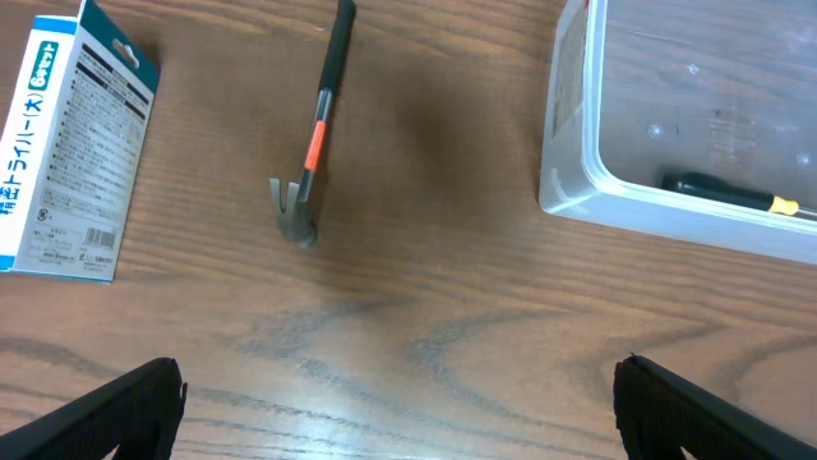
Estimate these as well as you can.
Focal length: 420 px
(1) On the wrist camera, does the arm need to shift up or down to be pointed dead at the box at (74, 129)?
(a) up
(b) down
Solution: a
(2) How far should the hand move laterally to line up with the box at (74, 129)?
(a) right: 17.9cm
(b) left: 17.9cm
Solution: b
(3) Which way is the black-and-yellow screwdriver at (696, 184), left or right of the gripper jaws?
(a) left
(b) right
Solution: b
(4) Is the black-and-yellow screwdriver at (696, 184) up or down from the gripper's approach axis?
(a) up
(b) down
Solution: b
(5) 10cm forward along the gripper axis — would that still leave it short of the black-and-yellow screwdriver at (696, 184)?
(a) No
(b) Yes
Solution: b
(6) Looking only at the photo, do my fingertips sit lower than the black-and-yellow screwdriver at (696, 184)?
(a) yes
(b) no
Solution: a
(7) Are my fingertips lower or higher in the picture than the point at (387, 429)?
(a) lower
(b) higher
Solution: b
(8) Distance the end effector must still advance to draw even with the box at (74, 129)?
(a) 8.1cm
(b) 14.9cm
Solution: b
